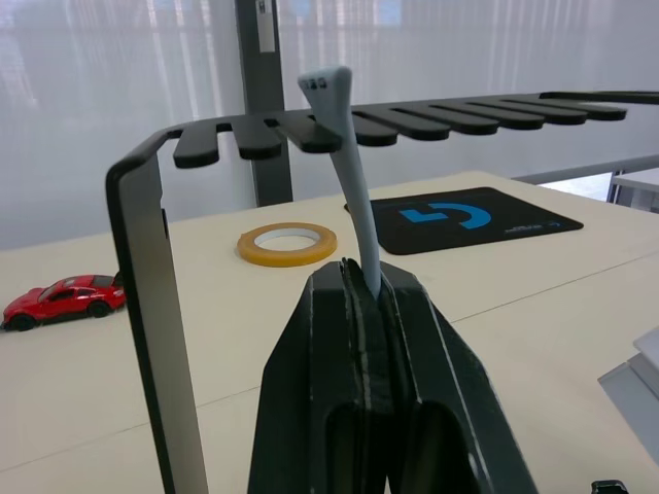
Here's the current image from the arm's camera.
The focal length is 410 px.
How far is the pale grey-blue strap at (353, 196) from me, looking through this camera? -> About 7.2 cm.
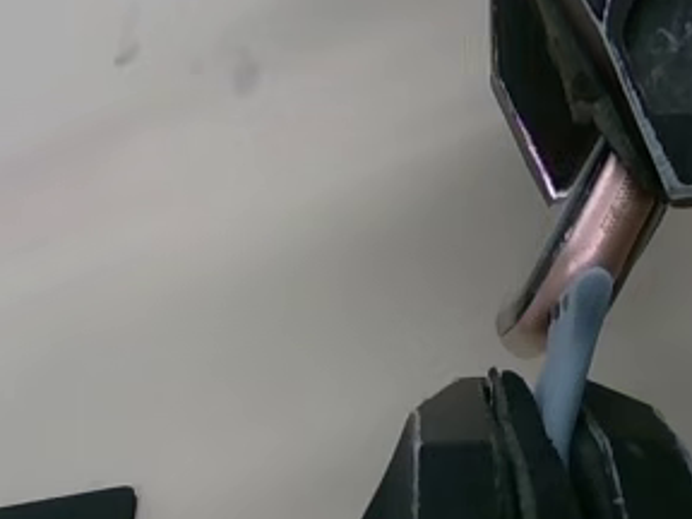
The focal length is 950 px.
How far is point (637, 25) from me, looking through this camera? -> About 8.1 cm.
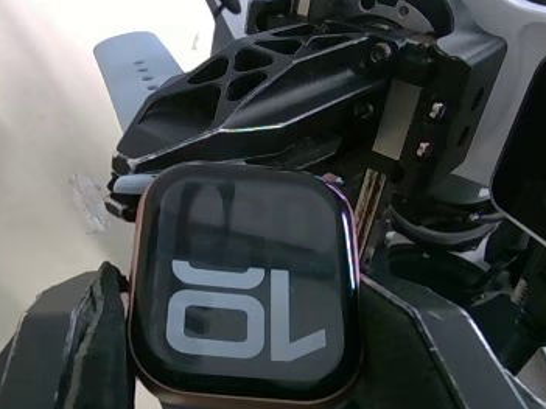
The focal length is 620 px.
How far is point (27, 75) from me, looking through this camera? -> About 22.9 cm.
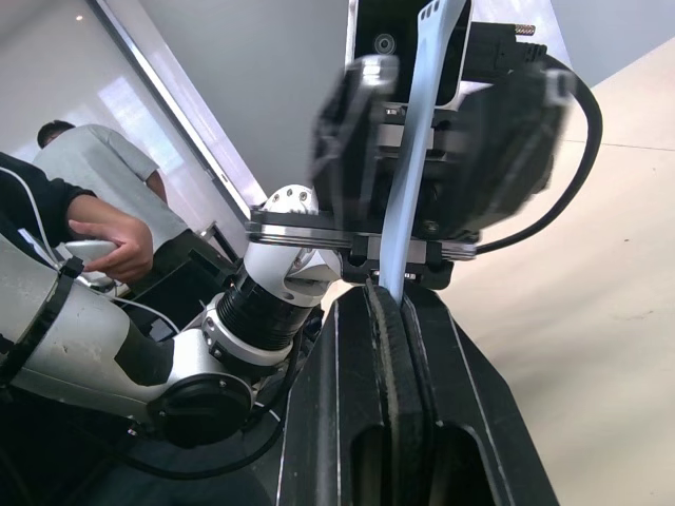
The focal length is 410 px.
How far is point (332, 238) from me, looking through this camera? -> About 13.1 cm.
